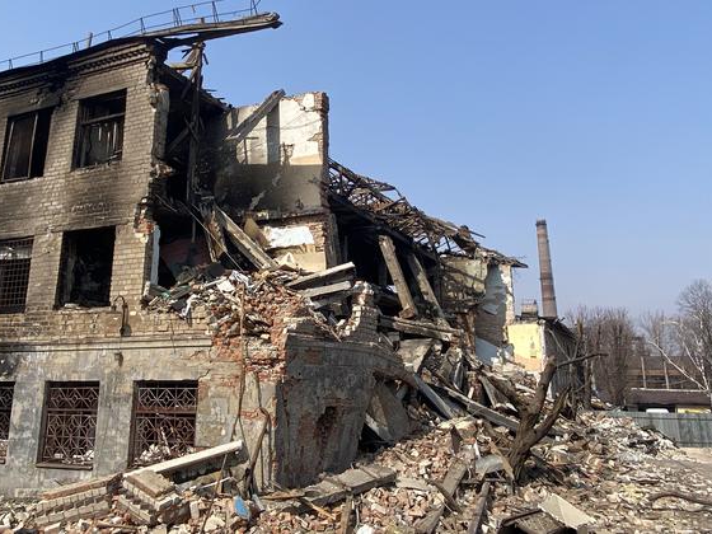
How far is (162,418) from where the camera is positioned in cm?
875

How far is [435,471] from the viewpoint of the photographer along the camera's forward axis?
937cm

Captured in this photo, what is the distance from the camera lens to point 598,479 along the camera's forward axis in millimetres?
11252

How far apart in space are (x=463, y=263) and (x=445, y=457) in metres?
11.4

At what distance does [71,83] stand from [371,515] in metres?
10.5

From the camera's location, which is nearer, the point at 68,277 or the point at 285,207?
the point at 68,277

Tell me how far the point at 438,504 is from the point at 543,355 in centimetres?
1330

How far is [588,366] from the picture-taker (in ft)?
61.4

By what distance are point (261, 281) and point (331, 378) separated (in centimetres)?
197

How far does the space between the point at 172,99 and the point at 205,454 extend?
8166 millimetres

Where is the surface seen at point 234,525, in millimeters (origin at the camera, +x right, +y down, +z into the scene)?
(-1489, 3167, 6644)

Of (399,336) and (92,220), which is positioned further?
(399,336)

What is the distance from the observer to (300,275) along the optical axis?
1048cm

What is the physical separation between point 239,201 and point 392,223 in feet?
19.3

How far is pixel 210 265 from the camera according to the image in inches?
408

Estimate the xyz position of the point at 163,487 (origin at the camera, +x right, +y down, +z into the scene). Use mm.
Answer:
(-2374, 2719, 6624)

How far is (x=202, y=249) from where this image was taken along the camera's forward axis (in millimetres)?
11673

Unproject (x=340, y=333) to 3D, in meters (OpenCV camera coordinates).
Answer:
(-0.28, 1.13, 9.31)

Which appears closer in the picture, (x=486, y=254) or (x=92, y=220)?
(x=92, y=220)

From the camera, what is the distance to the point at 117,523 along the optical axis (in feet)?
21.3

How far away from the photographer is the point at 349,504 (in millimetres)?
7435

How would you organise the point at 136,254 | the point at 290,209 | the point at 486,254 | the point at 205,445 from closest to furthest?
the point at 205,445
the point at 136,254
the point at 290,209
the point at 486,254

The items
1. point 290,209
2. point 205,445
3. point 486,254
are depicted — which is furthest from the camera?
point 486,254
